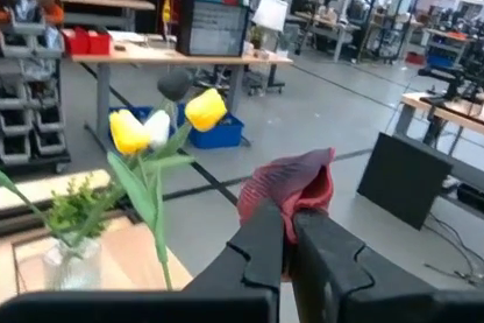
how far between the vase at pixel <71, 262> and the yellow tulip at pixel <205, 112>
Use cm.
25.2 cm

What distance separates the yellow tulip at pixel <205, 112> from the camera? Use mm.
430 mm

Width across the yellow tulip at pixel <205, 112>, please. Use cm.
4.5 cm

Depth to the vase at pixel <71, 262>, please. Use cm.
46.5 cm

